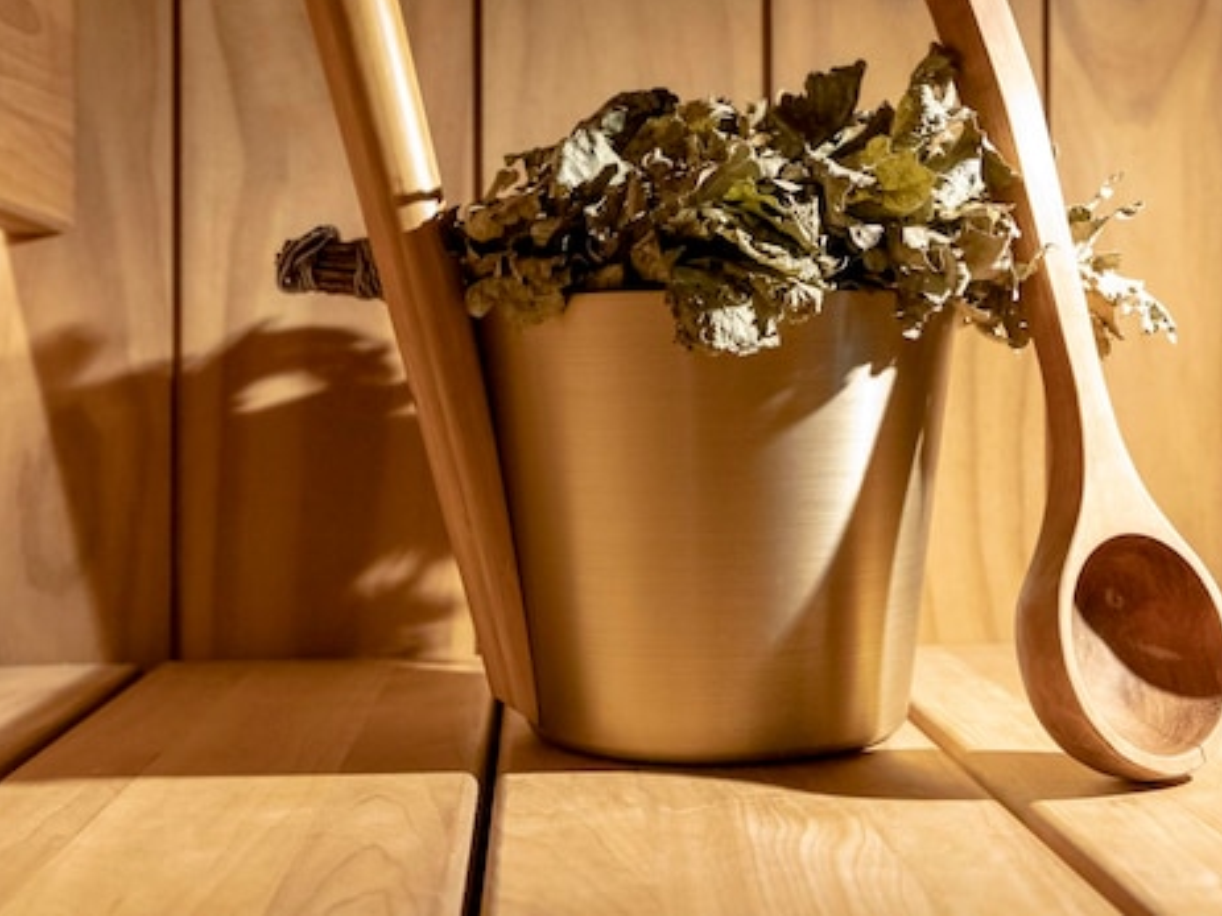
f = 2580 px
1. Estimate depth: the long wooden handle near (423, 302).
1.26 meters
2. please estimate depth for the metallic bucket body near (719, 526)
1.23 meters
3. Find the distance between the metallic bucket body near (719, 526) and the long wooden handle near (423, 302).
0.18 meters
